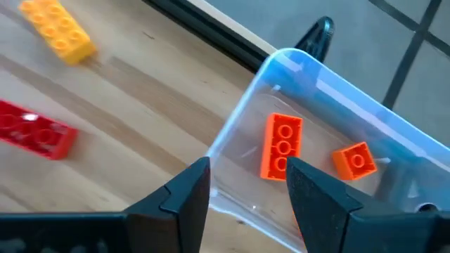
**Question:** How far forward, along the gripper's axis, is the red block near x=31, y=132 from the tips of the jaws? A rough figure will do.
**Answer:** Roughly 8 cm ahead of the tips.

**Question:** Quick one: is the red block near x=31, y=132 leftward of the tool tip? True or false?
**Answer:** True

